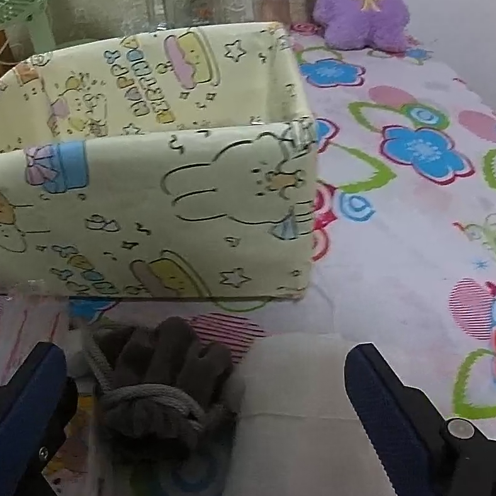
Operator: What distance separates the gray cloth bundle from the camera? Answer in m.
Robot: About 0.128 metres
